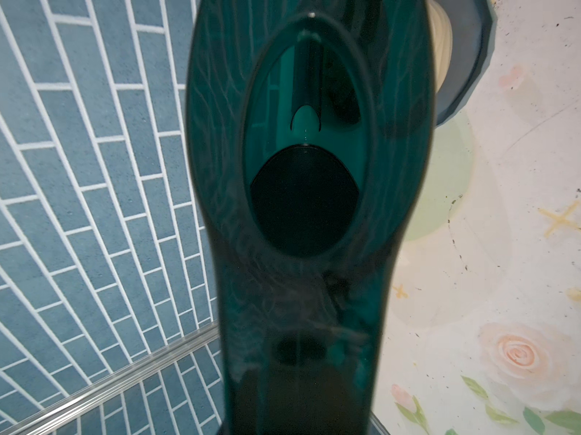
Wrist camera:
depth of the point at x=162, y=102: 0.367 metres
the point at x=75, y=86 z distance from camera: 0.307 metres
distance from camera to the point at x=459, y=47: 0.229 metres
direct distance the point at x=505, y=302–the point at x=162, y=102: 0.493 metres
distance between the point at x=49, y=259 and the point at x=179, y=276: 0.218 metres
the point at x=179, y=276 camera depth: 0.542 metres
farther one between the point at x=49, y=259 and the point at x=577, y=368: The point at x=49, y=259
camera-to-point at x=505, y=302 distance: 0.252 metres
